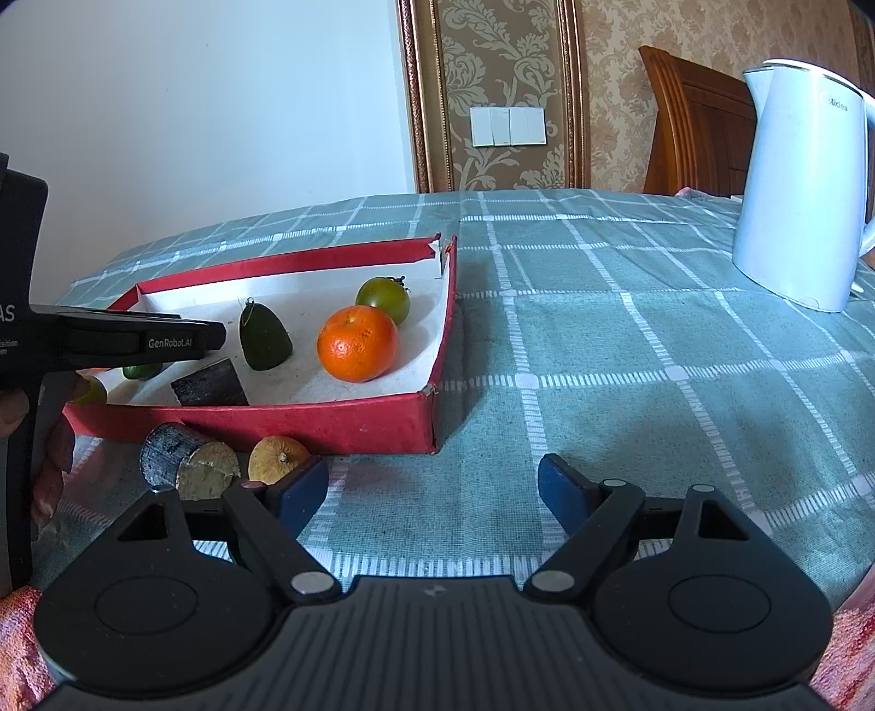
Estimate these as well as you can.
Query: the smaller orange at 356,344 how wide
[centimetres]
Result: 4.4
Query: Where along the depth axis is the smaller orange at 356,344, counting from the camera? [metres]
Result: 0.206
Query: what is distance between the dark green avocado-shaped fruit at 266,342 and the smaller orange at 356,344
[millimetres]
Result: 68
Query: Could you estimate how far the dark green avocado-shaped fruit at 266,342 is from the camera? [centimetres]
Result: 23.3
